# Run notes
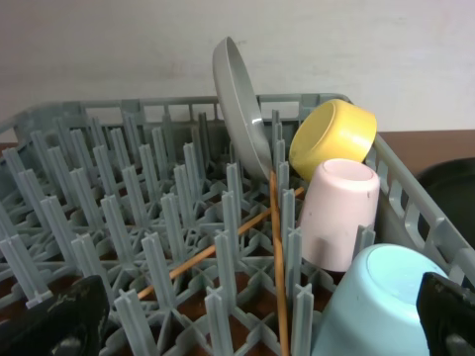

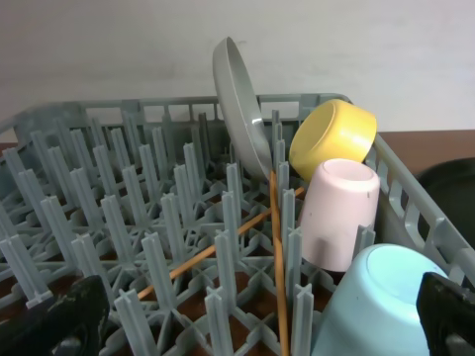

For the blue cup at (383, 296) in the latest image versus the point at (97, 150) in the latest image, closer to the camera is the blue cup at (383, 296) in the latest image.
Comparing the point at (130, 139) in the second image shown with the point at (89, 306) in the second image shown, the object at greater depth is the point at (130, 139) in the second image shown.
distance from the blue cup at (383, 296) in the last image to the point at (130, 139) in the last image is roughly 44.5 centimeters
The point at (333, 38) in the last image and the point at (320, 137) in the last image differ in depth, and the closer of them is the point at (320, 137) in the last image.
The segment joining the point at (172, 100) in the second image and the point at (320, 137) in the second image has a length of 26.5 centimeters.
